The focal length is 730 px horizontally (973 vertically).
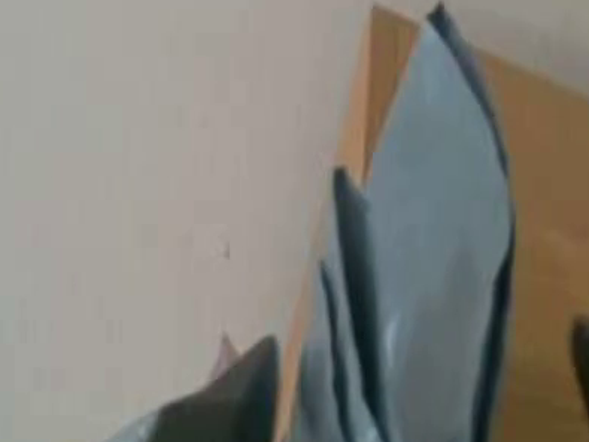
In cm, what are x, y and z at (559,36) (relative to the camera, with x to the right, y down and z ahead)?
(15.0, -7.8, 40.4)

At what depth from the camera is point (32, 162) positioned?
1.507 feet

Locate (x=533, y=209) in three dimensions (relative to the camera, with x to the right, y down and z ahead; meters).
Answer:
(0.095, -0.004, 0.283)

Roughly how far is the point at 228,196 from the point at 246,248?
29 mm

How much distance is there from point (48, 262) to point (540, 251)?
33.3cm

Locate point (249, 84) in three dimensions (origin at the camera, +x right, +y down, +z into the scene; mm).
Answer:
(-24, -58, 430)

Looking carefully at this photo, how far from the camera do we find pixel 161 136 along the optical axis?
0.45 metres

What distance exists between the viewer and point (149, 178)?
457mm

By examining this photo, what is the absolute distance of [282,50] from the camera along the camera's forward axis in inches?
16.55

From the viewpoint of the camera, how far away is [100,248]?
0.48 meters

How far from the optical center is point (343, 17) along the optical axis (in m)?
0.41

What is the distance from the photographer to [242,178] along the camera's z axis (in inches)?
17.77

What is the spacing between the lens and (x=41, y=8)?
1.394 ft

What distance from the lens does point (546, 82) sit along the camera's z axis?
1.274 feet
